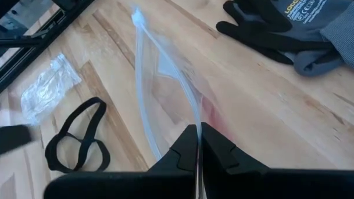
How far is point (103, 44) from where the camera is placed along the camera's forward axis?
0.435 meters

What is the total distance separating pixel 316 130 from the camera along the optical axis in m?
0.206

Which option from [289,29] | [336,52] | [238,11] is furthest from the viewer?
[238,11]

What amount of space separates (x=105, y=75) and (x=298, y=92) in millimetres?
340

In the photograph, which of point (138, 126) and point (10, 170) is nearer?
point (138, 126)

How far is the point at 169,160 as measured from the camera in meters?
0.063

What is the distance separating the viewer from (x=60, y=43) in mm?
522

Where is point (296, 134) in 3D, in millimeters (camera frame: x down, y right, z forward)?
(40, 136, 213)

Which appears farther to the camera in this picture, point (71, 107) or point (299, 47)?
point (71, 107)

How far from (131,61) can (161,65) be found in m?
0.076

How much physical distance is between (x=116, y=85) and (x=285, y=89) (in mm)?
285

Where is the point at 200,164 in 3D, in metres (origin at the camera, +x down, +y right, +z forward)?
(0.031, 0.011, 0.090)

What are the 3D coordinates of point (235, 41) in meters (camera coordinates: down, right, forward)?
(-0.090, 0.091, 0.292)

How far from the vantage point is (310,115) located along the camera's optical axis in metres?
0.214

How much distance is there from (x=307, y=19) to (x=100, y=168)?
36.7 cm

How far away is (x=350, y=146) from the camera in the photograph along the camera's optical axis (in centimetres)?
19.0

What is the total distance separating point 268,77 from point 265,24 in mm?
80

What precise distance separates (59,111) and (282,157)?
42.6 centimetres

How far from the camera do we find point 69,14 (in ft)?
1.730

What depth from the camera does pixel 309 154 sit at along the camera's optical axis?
0.661ft

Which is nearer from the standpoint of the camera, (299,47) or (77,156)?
(299,47)

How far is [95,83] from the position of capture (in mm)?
395

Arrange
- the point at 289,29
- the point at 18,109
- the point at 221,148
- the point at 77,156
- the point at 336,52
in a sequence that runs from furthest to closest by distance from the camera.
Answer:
the point at 18,109 → the point at 77,156 → the point at 289,29 → the point at 336,52 → the point at 221,148
